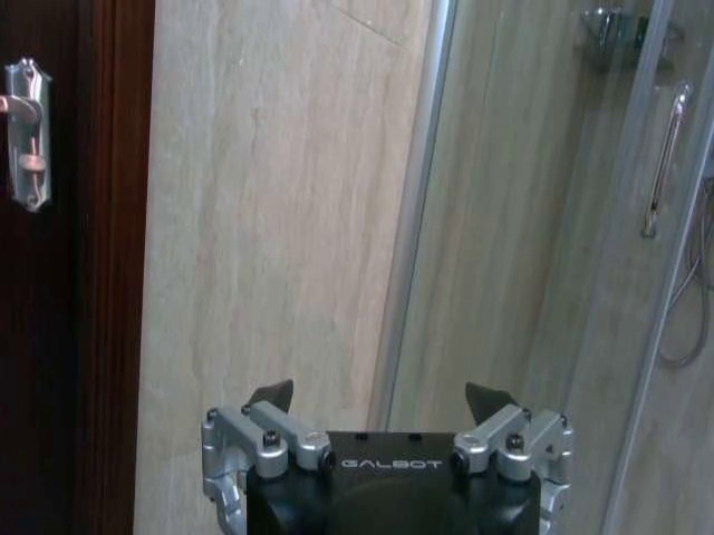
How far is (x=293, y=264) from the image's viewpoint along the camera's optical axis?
664 mm

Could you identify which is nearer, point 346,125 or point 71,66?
point 71,66

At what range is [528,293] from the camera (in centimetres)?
63.0

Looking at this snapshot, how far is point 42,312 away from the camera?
1.770 feet

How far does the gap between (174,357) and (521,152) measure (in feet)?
2.106

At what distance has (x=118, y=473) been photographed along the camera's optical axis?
1.754 feet

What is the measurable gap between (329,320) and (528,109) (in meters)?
0.473

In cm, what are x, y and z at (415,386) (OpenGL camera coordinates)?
(11.7, -18.9, -79.8)

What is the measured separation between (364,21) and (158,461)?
0.670 metres

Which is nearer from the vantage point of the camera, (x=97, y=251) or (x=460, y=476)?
(x=460, y=476)

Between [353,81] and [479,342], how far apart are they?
43.9 centimetres

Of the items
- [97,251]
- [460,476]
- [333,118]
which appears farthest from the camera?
[333,118]

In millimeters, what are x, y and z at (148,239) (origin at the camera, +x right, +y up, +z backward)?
(-306, 35, -516)

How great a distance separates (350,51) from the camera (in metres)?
0.656

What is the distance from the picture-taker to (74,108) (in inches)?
20.18

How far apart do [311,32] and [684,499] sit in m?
1.411

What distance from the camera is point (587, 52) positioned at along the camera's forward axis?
1.880ft

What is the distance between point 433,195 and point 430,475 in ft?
2.260

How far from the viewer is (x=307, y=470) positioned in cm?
13.0

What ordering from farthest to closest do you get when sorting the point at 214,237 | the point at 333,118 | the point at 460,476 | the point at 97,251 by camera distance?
the point at 333,118
the point at 214,237
the point at 97,251
the point at 460,476

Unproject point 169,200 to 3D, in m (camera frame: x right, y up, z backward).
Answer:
(-0.281, 0.078, -0.523)

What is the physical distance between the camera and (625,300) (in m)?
0.537

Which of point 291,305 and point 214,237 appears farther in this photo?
point 291,305
